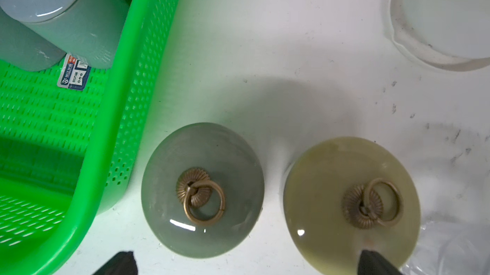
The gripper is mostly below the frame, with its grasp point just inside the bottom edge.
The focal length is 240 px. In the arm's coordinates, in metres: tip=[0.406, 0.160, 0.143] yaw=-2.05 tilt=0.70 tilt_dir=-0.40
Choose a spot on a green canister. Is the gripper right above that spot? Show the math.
Green canister: at (203, 190)
Going straight down, the gripper lands at: (251, 239)
Offset right in the image ≈ -0.028 m
Offset up in the image ≈ 0.026 m
Image right, in the arm's axes = (cos(yaw), sin(yaw)) = (cos(-2.05), sin(-2.05)) = (-0.461, -0.887)
Image up, in the arm's axes = (-sin(yaw), cos(yaw)) = (0.887, -0.461)
Move = offset right · image right + offset up · image up = -0.028 · (-0.461, -0.887) + 0.026 · (0.887, -0.461) = (0.036, 0.013) m
New position = tip + move = (0.406, 0.160) + (0.036, 0.013) = (0.442, 0.173) m
Distance to move = √(0.036² + 0.013²) = 0.038 m
Lined up (within 0.02 m)? 0.038 ≥ 0.02, so no
